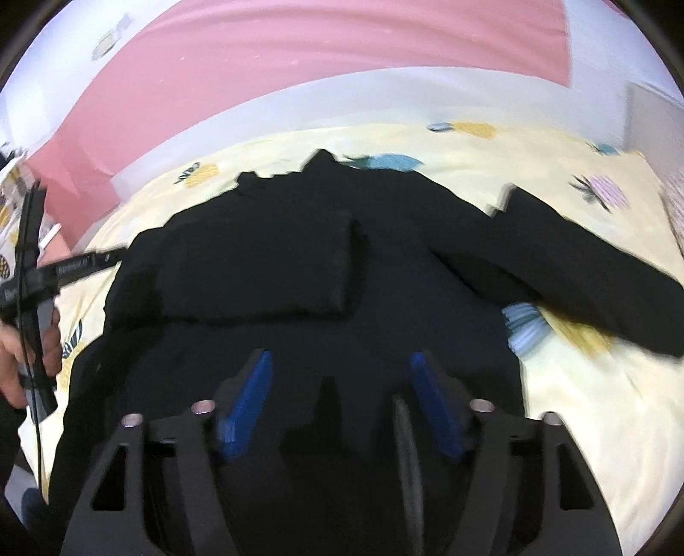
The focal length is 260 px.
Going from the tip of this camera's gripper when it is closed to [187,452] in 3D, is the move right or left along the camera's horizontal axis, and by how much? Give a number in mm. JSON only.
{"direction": "left", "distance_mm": 41}

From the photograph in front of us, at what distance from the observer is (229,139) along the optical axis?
2.176 ft

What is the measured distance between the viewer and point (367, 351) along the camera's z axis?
193 mm

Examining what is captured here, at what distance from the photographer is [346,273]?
0.232 m

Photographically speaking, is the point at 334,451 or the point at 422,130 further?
the point at 422,130

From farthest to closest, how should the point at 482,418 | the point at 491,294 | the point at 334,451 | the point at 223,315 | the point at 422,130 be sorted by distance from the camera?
the point at 422,130 > the point at 223,315 > the point at 491,294 > the point at 334,451 > the point at 482,418

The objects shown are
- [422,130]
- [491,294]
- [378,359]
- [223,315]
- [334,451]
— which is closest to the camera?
[334,451]

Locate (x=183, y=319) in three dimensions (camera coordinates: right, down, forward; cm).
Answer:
(-17.2, 3.5, 25.2)

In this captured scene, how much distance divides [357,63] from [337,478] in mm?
767

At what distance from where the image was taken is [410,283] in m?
0.232

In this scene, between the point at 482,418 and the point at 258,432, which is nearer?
the point at 482,418

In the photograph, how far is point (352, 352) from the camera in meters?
0.194

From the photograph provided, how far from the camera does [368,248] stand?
0.272m

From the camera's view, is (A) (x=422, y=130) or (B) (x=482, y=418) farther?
(A) (x=422, y=130)

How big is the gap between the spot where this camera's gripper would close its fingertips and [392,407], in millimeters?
59

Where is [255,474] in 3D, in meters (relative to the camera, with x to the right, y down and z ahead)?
(-0.056, 0.123, 0.135)

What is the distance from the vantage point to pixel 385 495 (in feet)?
0.383

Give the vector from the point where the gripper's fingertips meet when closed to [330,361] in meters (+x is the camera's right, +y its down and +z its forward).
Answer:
(-0.008, 0.018, 0.062)

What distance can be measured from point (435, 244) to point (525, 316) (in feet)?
0.376

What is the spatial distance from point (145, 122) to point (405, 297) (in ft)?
3.292

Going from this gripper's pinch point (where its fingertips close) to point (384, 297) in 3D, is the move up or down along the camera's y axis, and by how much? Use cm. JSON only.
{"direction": "up", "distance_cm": 2.8}

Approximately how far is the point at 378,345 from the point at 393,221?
0.519 feet

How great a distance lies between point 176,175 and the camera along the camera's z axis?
2.252ft

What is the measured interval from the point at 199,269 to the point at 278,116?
58.0cm

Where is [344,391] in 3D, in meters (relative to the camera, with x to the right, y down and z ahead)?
(0.003, 0.071, 0.171)

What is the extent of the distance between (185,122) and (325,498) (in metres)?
0.949

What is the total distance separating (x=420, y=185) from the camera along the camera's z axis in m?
0.327
